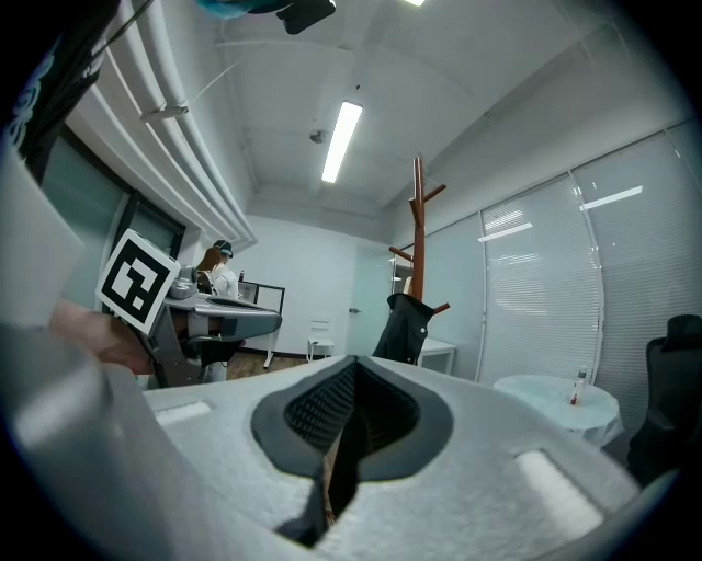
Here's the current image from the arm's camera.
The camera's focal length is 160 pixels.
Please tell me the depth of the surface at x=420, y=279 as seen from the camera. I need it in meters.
0.5
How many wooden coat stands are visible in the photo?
There is one wooden coat stand.
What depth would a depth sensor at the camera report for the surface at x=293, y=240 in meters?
2.9
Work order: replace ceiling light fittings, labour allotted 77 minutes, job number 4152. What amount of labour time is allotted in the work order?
77 minutes
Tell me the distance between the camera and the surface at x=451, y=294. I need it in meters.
2.0
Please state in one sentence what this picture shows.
The picture shows a wide-angle view of a white-walled office room, seen over a grey gripper with black jaws in the foreground.
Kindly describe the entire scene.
A grey device with black textured jaws occupies the foreground, and a black-and-white square marker is visible to the left. Beyond it is a white room with a wooden coat stand holding a dark garment, a round table with a bottle on it, and a black chair. Glass partitions with blinds line the right side, and a person in white is visible in the background on the left.
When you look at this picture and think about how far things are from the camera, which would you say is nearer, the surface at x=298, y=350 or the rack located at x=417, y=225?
rack located at x=417, y=225
